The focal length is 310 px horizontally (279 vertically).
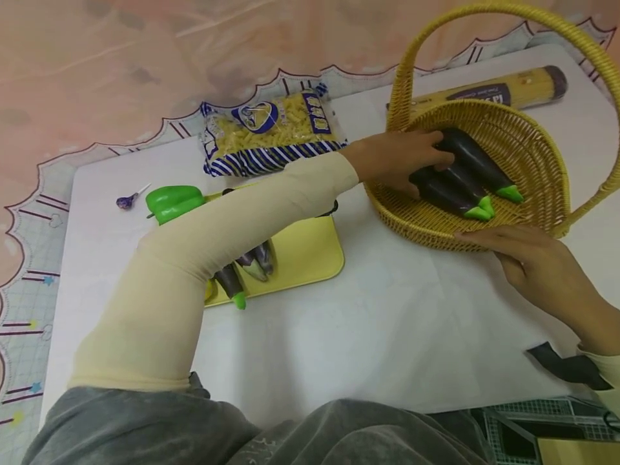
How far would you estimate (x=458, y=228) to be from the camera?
46.8cm

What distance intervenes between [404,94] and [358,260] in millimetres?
264

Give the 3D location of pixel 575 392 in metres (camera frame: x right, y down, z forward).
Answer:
(0.315, 0.210, 0.375)

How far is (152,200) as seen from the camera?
1.618 ft

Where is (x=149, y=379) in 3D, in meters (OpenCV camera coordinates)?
(-0.097, 0.099, 0.185)

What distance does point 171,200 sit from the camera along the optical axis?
0.49 m

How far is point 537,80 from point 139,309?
654 mm

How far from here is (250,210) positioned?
27.3 cm

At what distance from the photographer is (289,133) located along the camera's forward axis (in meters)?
0.53

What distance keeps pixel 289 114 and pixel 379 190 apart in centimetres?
20.9

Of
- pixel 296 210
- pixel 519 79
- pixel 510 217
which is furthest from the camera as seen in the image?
pixel 519 79

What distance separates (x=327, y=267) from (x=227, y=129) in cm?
33.0

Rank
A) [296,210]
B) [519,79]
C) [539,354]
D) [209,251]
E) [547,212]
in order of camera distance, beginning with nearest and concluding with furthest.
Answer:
[209,251] → [296,210] → [539,354] → [547,212] → [519,79]

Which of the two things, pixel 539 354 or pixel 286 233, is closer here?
pixel 539 354

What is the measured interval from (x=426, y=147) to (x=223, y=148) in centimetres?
33.3

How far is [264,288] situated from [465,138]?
15.84 inches

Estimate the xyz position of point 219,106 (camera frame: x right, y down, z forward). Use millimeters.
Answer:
(-173, -266, 586)

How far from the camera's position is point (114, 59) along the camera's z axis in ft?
1.48

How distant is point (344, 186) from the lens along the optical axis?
330 millimetres

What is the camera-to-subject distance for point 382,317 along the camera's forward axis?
44.8cm

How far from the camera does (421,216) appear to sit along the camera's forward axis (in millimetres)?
488

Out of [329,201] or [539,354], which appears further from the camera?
[539,354]
